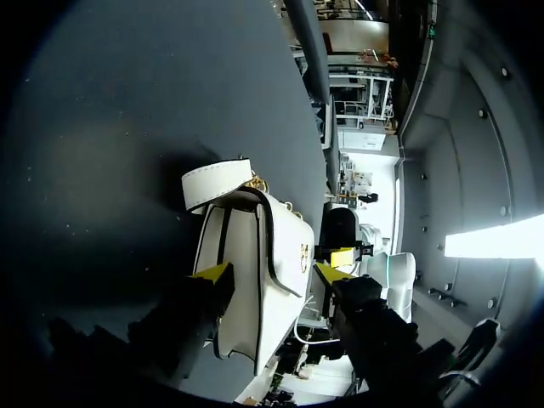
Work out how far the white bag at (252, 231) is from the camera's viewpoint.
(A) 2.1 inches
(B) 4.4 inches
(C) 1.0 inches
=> B
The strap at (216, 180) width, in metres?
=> 0.017 metres
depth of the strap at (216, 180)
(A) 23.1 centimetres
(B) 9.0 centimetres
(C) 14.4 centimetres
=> B
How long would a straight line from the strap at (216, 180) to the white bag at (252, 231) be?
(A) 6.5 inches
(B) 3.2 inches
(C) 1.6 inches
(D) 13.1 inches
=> C
